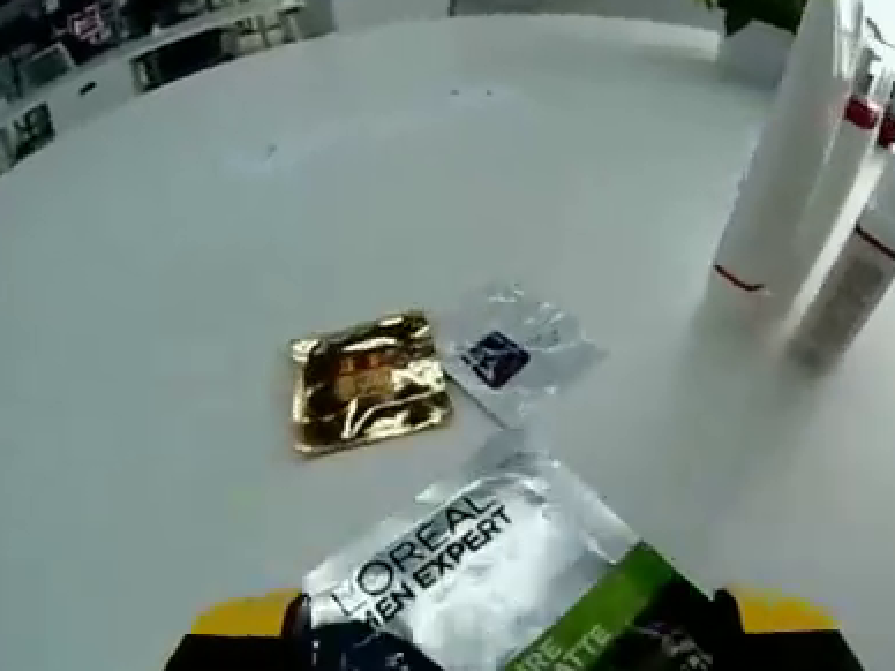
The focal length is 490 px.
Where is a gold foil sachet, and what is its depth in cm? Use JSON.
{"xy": [370, 381], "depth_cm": 19.9}
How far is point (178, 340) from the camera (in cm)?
21.1
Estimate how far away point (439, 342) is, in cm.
21.6
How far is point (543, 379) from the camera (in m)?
0.205
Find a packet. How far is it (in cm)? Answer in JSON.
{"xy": [513, 347], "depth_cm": 21.6}
